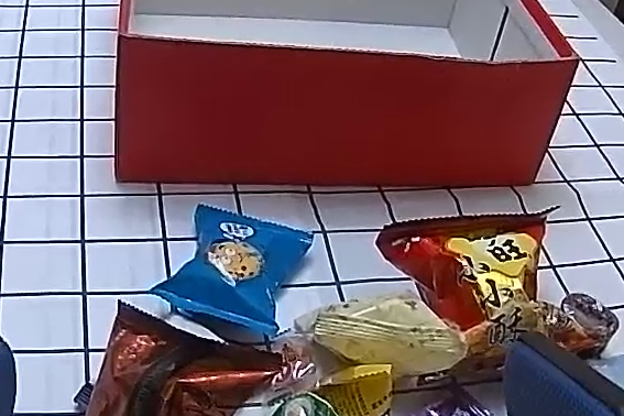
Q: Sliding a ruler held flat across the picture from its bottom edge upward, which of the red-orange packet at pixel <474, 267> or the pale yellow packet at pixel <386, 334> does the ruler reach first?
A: the pale yellow packet
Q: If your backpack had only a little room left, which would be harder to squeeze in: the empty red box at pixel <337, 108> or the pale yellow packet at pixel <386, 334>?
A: the empty red box
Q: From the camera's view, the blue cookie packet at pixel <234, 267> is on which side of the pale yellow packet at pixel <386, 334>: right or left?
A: left
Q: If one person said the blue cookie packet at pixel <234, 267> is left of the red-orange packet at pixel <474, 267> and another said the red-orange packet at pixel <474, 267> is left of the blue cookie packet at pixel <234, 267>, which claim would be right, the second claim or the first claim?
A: the first claim
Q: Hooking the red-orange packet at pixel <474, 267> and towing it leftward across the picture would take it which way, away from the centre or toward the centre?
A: toward the centre
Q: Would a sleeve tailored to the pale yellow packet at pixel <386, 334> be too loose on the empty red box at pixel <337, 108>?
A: no
